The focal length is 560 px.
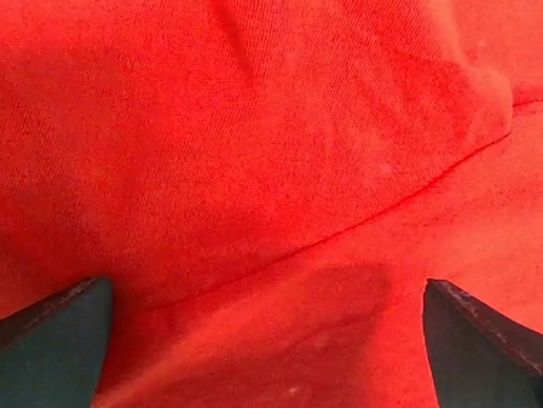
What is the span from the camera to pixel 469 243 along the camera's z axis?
167 mm

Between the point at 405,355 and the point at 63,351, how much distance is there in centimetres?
10.2

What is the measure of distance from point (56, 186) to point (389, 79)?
0.287ft

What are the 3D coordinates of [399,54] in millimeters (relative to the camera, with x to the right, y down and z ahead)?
(33, -38, 144)

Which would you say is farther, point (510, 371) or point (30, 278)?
point (30, 278)

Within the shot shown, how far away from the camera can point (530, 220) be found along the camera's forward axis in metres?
0.168

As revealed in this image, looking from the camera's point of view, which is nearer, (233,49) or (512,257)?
(233,49)

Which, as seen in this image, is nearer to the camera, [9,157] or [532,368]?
[532,368]

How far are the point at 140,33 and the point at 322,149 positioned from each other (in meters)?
0.052

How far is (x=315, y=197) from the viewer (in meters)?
0.148

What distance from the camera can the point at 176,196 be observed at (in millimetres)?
140

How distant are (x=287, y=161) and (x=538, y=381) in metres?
0.082

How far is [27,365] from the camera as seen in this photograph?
103mm

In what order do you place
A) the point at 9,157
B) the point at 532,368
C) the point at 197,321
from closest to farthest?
the point at 532,368, the point at 9,157, the point at 197,321

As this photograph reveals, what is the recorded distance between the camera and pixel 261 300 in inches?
6.15

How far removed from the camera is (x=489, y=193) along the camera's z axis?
0.538ft

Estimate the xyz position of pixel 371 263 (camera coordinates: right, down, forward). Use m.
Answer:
(0.029, 0.017, 0.162)

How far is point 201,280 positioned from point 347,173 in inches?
1.90

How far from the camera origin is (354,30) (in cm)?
14.1

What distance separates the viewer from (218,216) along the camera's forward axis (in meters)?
0.143

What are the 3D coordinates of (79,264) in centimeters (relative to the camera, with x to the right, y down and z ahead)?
(-4.9, 1.6, 14.4)

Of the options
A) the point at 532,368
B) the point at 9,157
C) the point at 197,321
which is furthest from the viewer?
the point at 197,321
